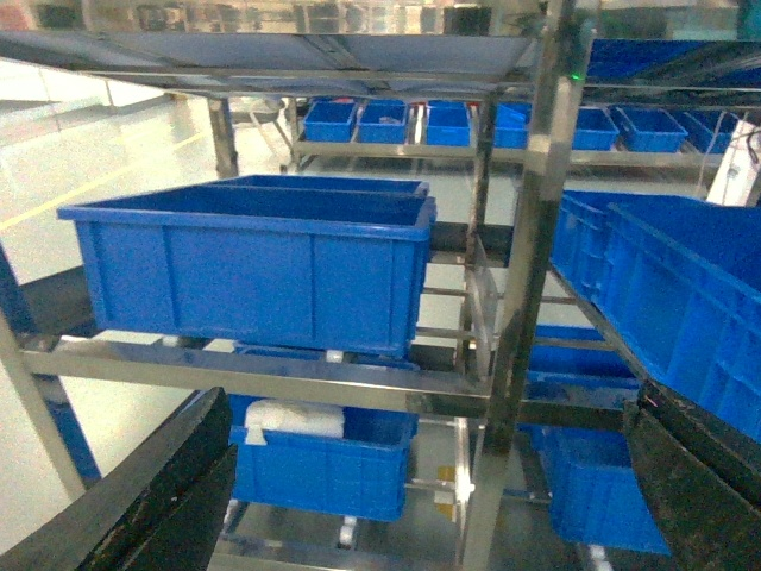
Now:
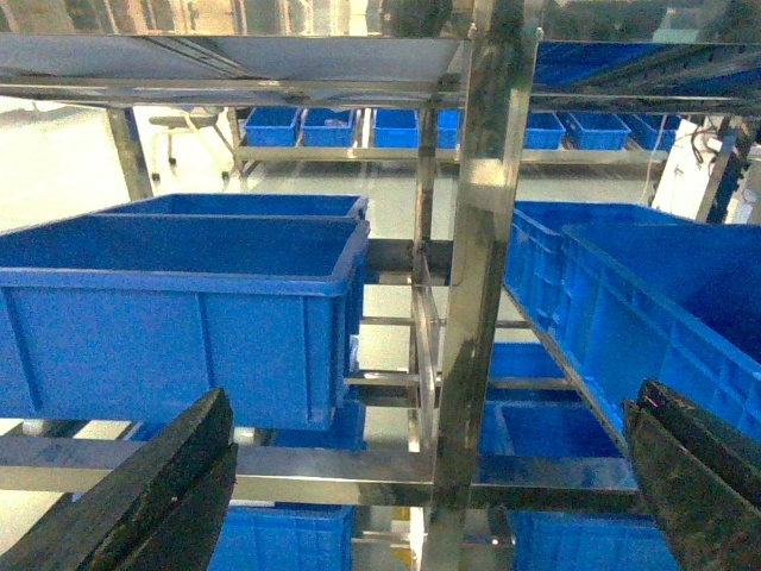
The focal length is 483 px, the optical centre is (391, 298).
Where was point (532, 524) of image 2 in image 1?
[568, 467]
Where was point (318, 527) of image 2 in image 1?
[379, 456]
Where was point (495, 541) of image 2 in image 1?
[532, 496]
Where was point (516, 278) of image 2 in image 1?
[564, 259]
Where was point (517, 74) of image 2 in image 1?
[576, 62]
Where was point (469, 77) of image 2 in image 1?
[538, 69]
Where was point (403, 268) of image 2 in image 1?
[458, 248]
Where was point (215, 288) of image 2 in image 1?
[325, 231]
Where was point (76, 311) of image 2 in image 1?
[215, 247]
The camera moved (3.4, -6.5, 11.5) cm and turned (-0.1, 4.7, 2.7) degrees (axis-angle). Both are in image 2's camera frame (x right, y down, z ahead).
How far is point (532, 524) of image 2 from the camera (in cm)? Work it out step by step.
In image 1: (568, 467)
Lens distortion: small
Without the rotation = (568, 467) rotated by (0.1, -4.7, -2.7) degrees = (532, 454)
Disparity in y = 454 − 524 = -70 px
Pixels from centre = 454 − 298 = 156 px
Depth = (focal length × move down − pixels from centre × move ahead) / disparity = (483 × (-6.5) − 156 × 11.5) / (-70) = (-3139.5 − 1794) / (-70) = -4933.5 / (-70) = 70.5 cm
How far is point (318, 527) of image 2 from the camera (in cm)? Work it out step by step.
In image 1: (379, 456)
Lens distortion: small
Without the rotation = (379, 456) rotated by (0.1, -4.7, -2.7) degrees = (347, 457)
Disparity in y = 457 − 527 = -70 px
Pixels from centre = 457 − 298 = 159 px
Depth = (focal length × move down − pixels from centre × move ahead) / disparity = (483 × (-6.5) − 159 × 11.5) / (-70) = (-3139.5 − 1828.5) / (-70) = -4968 / (-70) = 71.0 cm
